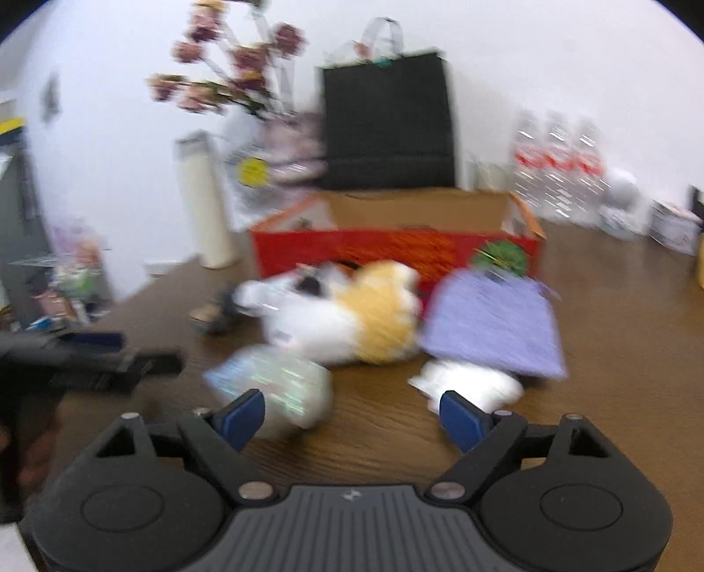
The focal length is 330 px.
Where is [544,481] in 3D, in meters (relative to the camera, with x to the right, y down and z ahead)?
(0.039, 0.034, 0.053)

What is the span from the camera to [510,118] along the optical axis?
499 millimetres

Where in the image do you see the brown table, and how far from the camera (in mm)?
(615, 396), 179 mm

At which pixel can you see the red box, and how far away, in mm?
(395,247), 325 mm

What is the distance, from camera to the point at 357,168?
575 mm

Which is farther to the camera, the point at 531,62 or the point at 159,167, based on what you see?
the point at 159,167

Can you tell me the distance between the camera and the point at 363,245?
33.5 cm

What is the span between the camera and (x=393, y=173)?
553 millimetres

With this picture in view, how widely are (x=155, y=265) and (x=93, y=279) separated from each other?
609mm

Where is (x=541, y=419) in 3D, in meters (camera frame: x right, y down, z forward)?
(0.123, 0.067, 0.181)

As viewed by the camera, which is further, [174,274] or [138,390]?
[174,274]

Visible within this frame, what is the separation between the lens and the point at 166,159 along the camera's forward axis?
0.87 metres

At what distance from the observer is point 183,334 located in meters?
0.33

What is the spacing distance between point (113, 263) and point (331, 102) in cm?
144.0

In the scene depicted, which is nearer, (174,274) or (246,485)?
(246,485)

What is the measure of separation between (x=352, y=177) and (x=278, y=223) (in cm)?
24.2

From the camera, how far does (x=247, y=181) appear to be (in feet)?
2.35

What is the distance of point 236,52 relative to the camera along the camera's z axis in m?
0.42

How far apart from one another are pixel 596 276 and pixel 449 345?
295mm
